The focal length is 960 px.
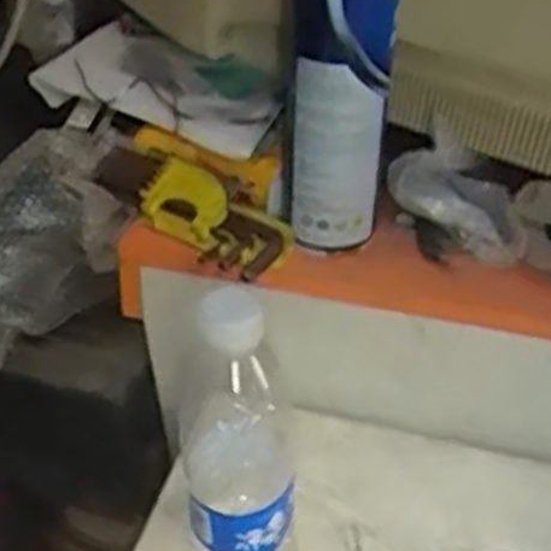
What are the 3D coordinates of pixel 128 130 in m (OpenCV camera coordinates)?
(-0.113, -0.111, 0.743)

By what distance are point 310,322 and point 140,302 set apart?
133 millimetres

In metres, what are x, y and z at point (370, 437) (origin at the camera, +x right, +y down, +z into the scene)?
(0.068, 0.116, 0.689)

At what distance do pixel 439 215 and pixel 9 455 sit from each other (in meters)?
0.41

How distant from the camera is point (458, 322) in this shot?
0.64 m

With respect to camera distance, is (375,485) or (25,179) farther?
(25,179)

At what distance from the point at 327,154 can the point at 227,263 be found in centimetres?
10.2

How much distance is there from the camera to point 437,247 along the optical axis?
689 millimetres

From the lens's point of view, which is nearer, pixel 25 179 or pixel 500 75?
pixel 500 75

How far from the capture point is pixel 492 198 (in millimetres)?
667

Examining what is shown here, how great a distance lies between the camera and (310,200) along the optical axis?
0.66 meters

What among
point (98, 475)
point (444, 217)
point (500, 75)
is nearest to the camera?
point (500, 75)

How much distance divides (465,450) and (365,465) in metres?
0.07

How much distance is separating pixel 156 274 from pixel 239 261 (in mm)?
63

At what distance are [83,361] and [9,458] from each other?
11.8 cm

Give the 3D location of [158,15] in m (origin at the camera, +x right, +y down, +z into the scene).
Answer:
(-0.093, -0.206, 0.780)

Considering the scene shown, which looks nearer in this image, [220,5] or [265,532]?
[265,532]

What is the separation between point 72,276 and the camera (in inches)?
29.87

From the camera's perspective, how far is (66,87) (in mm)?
759

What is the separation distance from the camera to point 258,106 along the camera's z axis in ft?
2.28

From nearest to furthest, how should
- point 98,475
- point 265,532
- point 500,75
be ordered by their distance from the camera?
1. point 265,532
2. point 500,75
3. point 98,475

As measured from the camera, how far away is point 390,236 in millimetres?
692

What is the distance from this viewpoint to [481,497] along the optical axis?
2.126 feet
